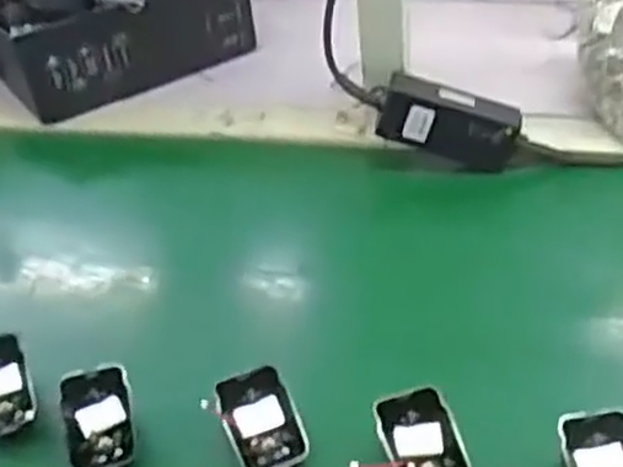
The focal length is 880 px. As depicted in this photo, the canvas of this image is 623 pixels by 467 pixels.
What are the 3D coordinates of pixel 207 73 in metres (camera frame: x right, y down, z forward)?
(-0.105, -0.161, 0.930)

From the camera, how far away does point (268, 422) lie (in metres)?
0.553

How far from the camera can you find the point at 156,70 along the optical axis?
90.3 cm

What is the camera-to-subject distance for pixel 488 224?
2.879 ft

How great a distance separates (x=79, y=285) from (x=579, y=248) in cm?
46.5

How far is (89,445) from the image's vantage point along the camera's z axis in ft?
1.820

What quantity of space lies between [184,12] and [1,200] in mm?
308

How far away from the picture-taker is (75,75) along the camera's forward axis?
0.859 meters

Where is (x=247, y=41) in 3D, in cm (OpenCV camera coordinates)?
(-6.5, -19.7, 94.8)

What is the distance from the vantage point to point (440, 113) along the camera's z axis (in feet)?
2.384

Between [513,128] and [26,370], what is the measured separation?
42.2 cm

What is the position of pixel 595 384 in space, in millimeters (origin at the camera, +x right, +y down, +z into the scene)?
(278, 148, 842)

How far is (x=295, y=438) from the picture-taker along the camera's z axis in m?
0.536

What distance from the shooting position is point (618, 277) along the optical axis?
0.830m

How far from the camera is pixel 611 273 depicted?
0.833m
